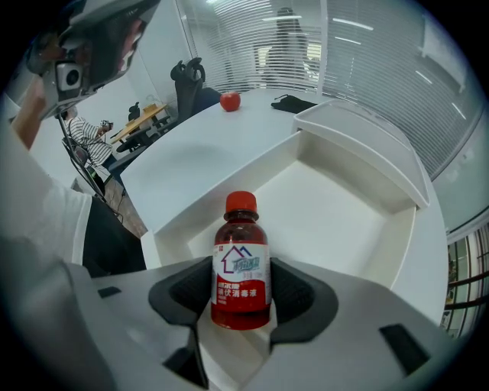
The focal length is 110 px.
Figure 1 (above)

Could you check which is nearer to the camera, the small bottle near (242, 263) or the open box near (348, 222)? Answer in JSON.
{"answer": "small bottle"}

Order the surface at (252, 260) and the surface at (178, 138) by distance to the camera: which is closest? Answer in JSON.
{"answer": "surface at (252, 260)"}

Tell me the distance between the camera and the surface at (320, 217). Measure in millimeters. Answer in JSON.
{"answer_mm": 117}

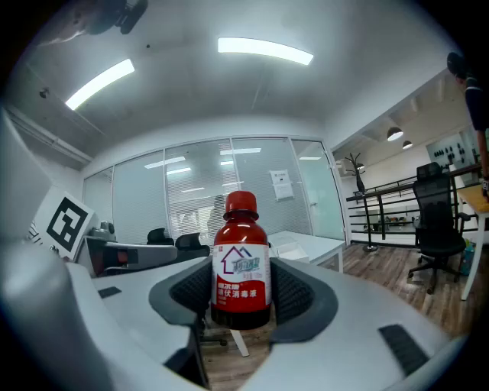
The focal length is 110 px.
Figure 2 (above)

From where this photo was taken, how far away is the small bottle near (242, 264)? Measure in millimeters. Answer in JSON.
{"answer_mm": 72}

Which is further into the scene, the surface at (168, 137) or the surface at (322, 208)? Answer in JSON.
{"answer": "surface at (322, 208)"}

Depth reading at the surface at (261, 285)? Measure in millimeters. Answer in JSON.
{"answer_mm": 70}

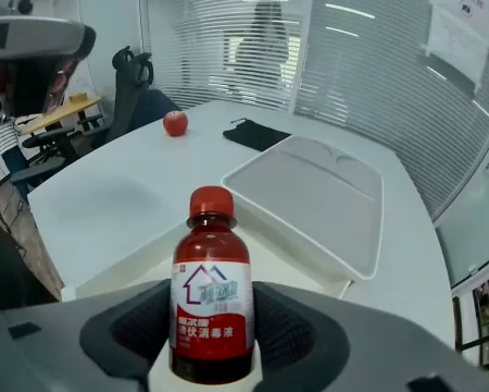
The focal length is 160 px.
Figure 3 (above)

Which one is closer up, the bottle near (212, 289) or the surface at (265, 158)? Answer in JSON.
{"answer": "bottle near (212, 289)"}

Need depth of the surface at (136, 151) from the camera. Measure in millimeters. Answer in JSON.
{"answer_mm": 386}

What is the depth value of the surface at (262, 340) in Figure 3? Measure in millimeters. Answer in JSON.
{"answer_mm": 75}

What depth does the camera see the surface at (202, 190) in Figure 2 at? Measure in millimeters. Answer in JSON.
{"answer_mm": 1527}

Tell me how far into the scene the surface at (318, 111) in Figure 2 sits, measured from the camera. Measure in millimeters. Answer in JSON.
{"answer_mm": 2091}

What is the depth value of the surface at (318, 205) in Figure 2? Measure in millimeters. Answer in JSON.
{"answer_mm": 1860}

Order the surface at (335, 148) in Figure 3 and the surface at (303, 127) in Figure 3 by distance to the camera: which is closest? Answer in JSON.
{"answer": "surface at (335, 148) in Figure 3"}

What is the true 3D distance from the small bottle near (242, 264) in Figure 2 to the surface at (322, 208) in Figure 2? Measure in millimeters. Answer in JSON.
{"answer_mm": 2275}

